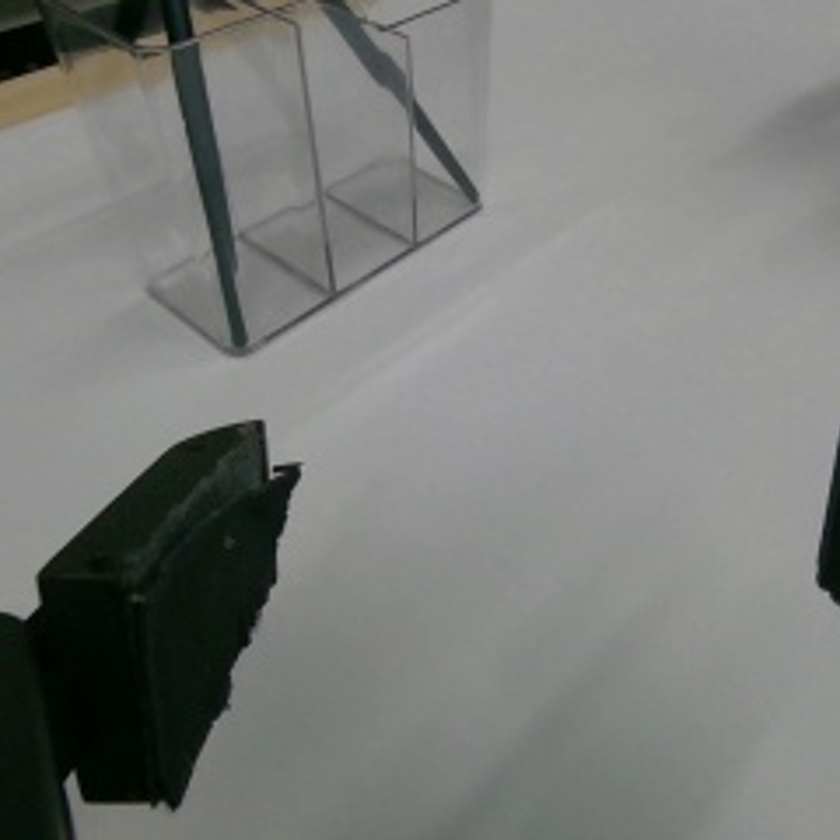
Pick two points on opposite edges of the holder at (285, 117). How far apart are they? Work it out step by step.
Physical span ≈ 13.3 cm
Edge pixels: (110, 176), (481, 176)
Apparent span = 481 − 110 = 371 px
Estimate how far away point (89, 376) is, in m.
0.248
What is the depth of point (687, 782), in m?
0.172
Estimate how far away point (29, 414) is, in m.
0.236
